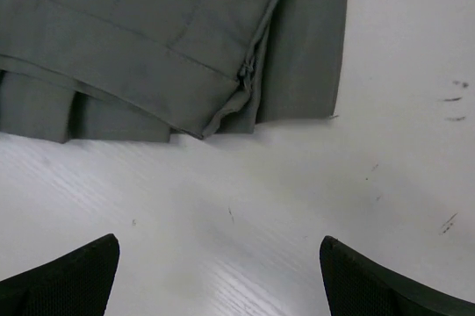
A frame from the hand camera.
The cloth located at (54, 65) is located 16 cm from the end effector's fingertips.
